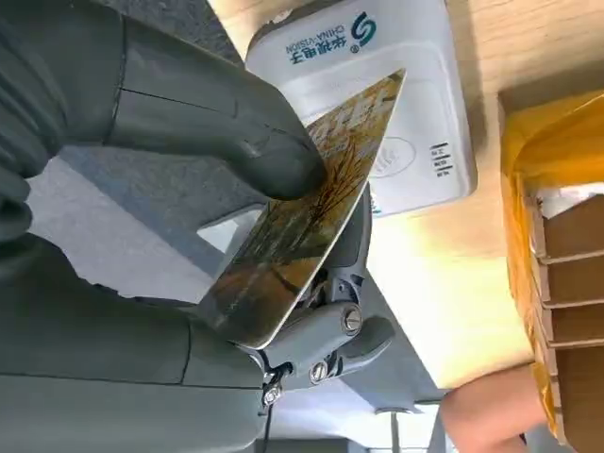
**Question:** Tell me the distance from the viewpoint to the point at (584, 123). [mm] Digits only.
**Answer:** 182

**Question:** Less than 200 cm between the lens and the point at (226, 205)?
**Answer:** yep

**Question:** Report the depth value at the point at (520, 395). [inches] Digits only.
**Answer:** 20.4

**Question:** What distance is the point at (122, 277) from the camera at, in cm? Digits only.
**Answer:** 205.2

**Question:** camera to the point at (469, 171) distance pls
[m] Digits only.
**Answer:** 0.218

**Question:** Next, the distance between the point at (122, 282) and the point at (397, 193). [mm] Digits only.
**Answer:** 2129

